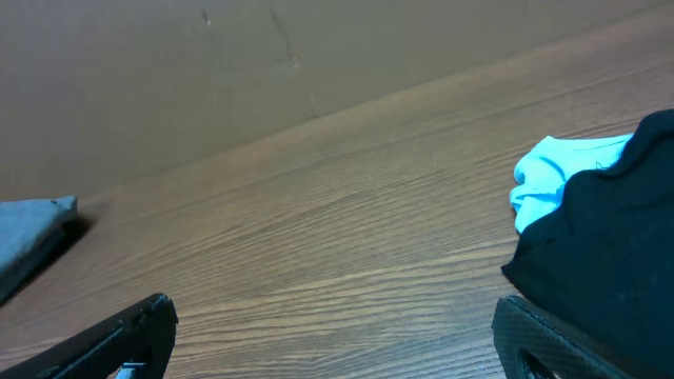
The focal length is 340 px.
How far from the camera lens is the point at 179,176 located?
644 millimetres

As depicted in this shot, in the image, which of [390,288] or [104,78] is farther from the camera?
[104,78]

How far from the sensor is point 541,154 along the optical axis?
33.3cm

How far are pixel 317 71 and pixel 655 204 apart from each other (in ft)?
1.540

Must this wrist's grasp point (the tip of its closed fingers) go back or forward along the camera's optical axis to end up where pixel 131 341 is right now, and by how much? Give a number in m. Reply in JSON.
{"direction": "back", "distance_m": 0.020}

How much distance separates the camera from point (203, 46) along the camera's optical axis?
552mm

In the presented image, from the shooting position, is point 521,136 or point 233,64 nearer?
point 521,136

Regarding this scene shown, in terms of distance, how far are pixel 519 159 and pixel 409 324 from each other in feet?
0.703

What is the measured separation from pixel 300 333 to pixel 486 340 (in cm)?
14.4

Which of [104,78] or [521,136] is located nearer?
[521,136]

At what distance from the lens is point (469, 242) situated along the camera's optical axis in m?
0.297

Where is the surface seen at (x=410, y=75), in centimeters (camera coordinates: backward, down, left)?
(-57.5, -19.0, -12.8)

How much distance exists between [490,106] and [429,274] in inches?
10.87

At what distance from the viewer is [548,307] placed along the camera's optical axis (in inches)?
8.83

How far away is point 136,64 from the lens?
0.570 m

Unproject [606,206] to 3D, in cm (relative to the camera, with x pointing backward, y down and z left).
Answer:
(-25.5, 1.4, -20.5)

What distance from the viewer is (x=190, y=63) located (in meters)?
0.568

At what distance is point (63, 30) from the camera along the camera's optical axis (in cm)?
53.8

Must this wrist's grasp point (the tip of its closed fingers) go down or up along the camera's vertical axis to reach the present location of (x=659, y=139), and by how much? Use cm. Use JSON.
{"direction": "up", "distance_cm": 7.3}

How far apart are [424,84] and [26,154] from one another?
0.784 meters

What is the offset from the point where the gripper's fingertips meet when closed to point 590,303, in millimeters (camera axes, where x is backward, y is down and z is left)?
(-114, 37, -158)

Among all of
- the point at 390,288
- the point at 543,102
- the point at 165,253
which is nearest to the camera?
the point at 390,288

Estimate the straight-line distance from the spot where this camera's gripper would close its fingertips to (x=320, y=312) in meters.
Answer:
0.214

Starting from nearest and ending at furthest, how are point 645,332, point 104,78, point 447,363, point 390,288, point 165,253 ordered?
point 645,332, point 447,363, point 390,288, point 165,253, point 104,78

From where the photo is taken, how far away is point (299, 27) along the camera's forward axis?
21.03 inches

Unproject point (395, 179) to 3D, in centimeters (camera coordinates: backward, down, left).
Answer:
(-40.2, -1.0, -7.2)

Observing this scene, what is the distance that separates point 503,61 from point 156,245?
0.597 m
